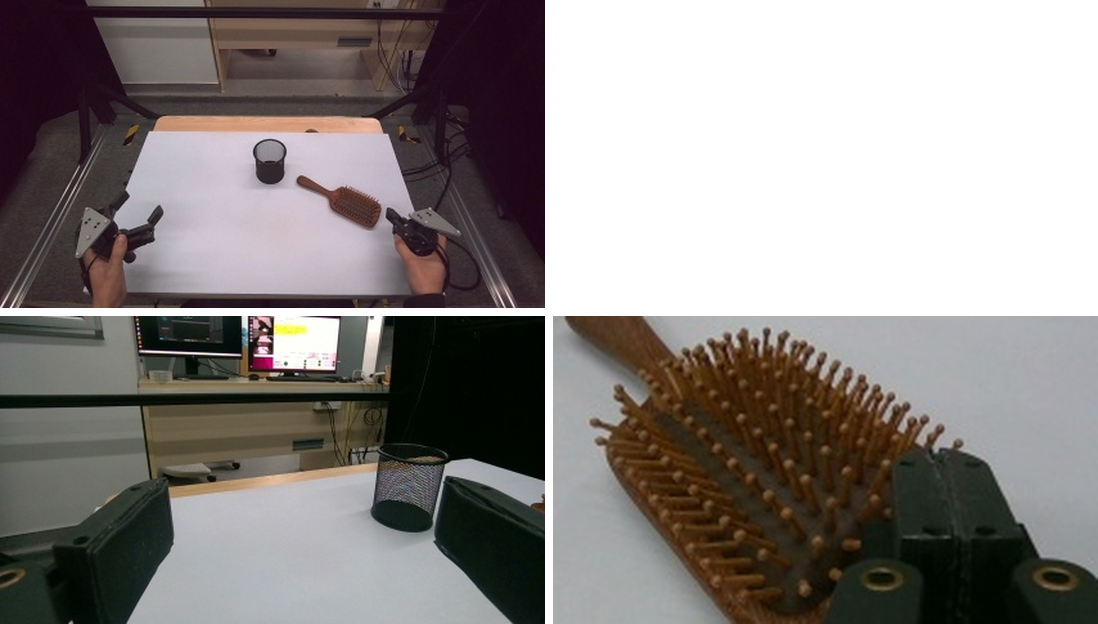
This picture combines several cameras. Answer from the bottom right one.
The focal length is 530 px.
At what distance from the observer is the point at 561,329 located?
0.967ft

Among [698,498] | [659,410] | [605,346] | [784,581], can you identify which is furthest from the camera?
[605,346]

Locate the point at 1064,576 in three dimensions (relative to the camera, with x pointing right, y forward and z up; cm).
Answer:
(3.1, 6.6, -1.4)

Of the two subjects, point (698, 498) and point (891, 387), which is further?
point (891, 387)

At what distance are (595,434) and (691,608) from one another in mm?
101

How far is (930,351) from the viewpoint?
24.8cm

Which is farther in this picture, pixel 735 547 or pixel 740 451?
pixel 740 451

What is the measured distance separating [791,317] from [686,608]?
0.561 ft

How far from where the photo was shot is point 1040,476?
18.5cm

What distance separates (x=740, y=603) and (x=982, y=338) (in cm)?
18.0

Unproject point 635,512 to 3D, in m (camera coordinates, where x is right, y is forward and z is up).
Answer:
(-0.066, 0.195, -0.015)

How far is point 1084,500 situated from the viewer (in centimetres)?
17.4

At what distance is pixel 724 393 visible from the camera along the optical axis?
0.182m

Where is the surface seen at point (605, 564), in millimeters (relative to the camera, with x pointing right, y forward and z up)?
(-69, 179, -30)

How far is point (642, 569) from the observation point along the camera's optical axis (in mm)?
176

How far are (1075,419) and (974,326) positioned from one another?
0.080 meters

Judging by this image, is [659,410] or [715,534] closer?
[715,534]

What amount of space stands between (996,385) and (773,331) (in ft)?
0.381

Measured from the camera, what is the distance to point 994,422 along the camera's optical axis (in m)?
0.207

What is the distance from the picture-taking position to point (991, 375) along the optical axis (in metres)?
0.229

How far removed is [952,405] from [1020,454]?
38 millimetres

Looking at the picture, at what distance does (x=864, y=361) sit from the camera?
246 mm

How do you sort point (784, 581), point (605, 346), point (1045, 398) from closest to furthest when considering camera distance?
1. point (784, 581)
2. point (1045, 398)
3. point (605, 346)
